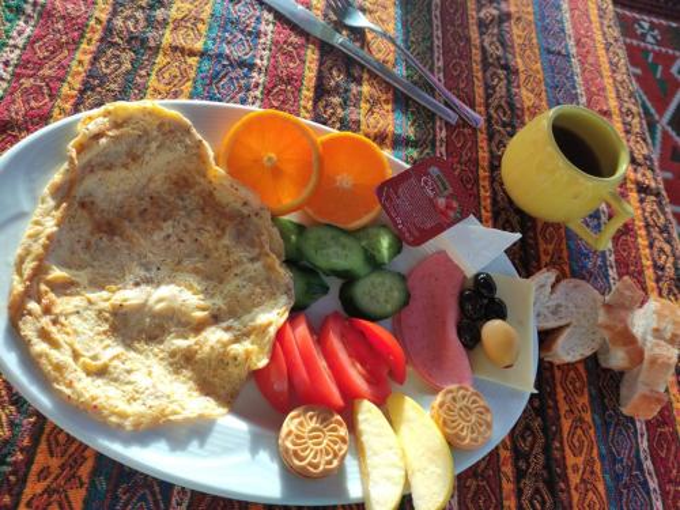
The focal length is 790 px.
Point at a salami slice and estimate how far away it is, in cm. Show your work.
Pixel: (434, 323)
Opposite edges: (429, 256), (439, 388)
Size in the image = √((439 - 429)² + (388 - 256)²) = 132 px
Physical size ≈ 8.7 cm
Depth = focal length · physical size / size in the image = 790 · 8.7 / 132 = 52.1 cm
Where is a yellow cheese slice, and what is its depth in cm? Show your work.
Pixel: (524, 329)
Opposite edges: (506, 385), (518, 278)
Size in the image = √((518 - 506)² + (385 - 278)²) = 108 px
Physical size ≈ 7.2 cm
Depth = focal length · physical size / size in the image = 790 · 7.2 / 108 = 52.7 cm
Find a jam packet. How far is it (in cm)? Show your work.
Pixel: (425, 200)
Opposite edges: (386, 214), (463, 187)
Size in the image = √((463 - 386)² + (214 - 187)²) = 82 px
Physical size ≈ 5.3 cm
Depth = focal length · physical size / size in the image = 790 · 5.3 / 82 = 51.1 cm
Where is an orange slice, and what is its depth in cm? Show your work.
Pixel: (274, 158)
Opposite edges: (237, 123), (310, 195)
Size in the image = √((310 - 237)² + (195 - 123)²) = 103 px
Physical size ≈ 6.6 cm
Depth = focal length · physical size / size in the image = 790 · 6.6 / 103 = 50.6 cm
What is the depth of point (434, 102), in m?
0.631
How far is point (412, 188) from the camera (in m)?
0.515
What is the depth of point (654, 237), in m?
0.634
